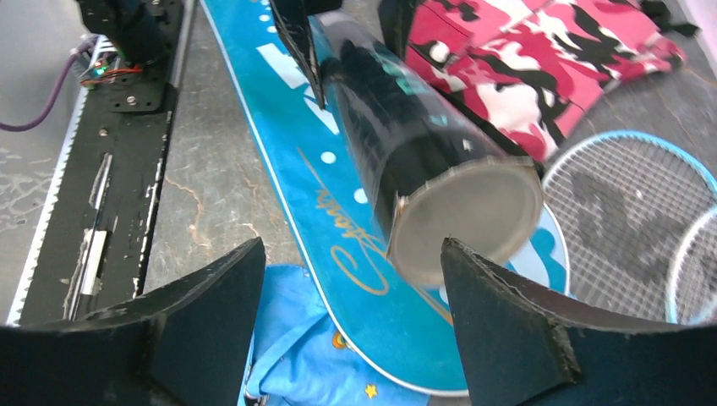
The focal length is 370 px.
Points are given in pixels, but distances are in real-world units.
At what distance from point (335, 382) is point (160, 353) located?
11.16 inches

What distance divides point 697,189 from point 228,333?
520 mm

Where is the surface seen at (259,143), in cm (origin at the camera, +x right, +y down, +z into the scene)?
(-11.3, -7.1, 42.8)

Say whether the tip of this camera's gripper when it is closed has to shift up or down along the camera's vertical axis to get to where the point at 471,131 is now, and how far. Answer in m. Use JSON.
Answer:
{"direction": "up", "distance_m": 0.049}

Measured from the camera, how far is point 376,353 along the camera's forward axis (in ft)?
1.101

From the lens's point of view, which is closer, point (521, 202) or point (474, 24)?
point (521, 202)

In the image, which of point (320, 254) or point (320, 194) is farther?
point (320, 194)

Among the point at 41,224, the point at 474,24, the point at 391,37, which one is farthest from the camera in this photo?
the point at 474,24

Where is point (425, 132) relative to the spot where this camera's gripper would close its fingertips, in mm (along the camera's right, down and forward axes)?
(32, -48, 11)

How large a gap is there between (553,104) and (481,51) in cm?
10.9

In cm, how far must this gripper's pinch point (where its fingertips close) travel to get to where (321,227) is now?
23.8

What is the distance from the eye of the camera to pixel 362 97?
0.215m

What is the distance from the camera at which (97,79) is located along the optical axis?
1.573ft

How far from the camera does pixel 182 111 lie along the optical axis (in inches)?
18.44

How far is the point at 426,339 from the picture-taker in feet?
1.120

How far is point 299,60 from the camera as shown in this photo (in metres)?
0.300

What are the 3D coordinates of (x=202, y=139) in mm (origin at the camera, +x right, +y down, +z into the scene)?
(-191, -81, 452)

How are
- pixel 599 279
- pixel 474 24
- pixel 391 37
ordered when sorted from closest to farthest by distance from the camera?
pixel 391 37
pixel 599 279
pixel 474 24

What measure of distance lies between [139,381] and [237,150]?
1.329ft

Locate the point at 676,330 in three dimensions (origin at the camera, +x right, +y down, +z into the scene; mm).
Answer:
(37, 15, 42)

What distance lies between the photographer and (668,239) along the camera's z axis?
15.18 inches

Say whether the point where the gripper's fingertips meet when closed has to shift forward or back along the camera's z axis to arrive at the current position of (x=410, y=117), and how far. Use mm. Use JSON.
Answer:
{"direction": "forward", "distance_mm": 24}

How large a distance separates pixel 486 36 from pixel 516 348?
47.0 centimetres

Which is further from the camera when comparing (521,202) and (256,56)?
(256,56)

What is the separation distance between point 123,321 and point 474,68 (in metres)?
0.459

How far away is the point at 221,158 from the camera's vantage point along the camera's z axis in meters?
0.441

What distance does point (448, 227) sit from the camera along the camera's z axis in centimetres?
15.7
